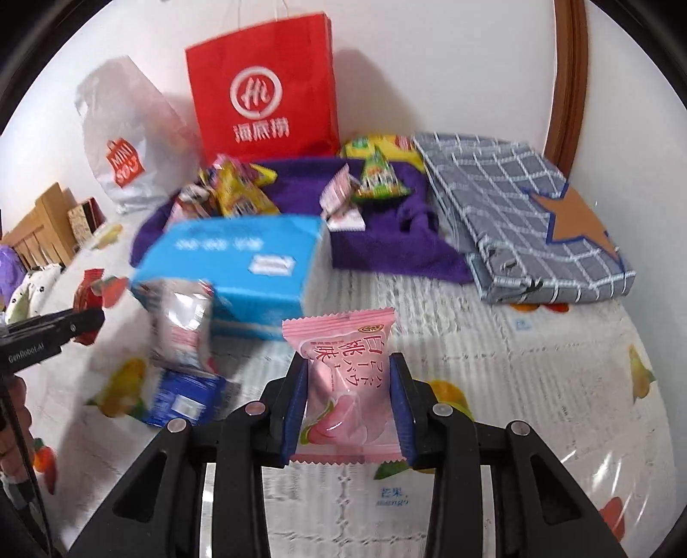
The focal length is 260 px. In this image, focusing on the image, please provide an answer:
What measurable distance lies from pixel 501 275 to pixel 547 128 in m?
0.505

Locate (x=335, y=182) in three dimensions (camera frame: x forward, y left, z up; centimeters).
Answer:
(29.1, 1.5, 12.8)

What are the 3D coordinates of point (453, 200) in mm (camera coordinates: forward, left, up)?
(247, -108, 94)

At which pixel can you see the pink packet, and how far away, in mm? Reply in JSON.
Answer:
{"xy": [345, 386], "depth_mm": 102}

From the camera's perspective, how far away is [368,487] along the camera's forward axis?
0.117 m

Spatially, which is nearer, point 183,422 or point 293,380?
point 183,422

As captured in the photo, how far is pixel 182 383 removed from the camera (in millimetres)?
147

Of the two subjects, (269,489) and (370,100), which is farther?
(370,100)

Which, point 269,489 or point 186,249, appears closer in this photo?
point 269,489

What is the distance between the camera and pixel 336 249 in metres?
0.228

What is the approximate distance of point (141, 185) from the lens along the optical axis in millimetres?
344

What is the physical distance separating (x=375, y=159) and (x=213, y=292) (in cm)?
23.8

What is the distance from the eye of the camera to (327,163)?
36.2 cm

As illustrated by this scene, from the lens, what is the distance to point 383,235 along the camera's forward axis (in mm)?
217

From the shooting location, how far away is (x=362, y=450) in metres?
0.090

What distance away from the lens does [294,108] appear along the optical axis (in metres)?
0.311

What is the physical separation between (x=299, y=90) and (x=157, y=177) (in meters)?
0.286

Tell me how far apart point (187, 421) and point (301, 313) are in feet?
0.310
